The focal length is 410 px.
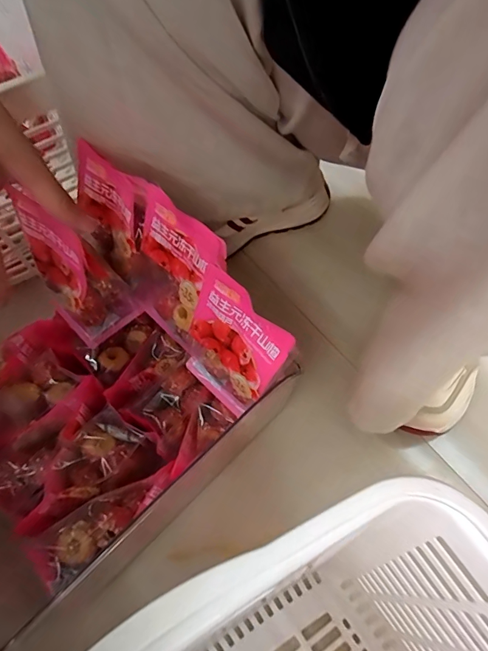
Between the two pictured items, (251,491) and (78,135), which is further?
(251,491)

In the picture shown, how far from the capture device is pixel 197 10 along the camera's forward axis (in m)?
0.247

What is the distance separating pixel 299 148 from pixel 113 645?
16.49 inches

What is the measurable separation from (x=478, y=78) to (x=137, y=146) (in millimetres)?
275

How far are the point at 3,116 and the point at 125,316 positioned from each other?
0.195m

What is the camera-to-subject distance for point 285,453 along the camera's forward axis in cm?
45.2

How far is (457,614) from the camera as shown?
226 mm

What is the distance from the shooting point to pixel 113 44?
0.908ft

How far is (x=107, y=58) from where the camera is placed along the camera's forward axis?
0.945 feet

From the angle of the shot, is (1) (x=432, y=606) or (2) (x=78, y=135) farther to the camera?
(2) (x=78, y=135)

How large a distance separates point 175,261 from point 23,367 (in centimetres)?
19.8

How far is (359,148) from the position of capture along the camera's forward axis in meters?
0.366

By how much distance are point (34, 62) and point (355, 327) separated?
56.5cm

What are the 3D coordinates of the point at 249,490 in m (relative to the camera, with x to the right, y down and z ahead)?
(0.006, 0.176, 0.427)

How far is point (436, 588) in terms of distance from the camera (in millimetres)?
235

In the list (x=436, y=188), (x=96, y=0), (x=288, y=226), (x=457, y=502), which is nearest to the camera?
(x=436, y=188)

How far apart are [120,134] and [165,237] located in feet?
0.284

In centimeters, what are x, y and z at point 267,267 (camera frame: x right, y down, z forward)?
(3.2, -7.6, 56.5)

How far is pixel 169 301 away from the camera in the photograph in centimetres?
37.3

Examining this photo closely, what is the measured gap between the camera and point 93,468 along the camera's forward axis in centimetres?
36.7

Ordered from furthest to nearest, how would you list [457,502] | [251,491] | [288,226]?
[288,226] → [251,491] → [457,502]

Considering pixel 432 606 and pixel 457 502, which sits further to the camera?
pixel 432 606

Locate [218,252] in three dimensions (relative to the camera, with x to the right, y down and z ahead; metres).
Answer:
(-0.017, -0.049, 0.289)
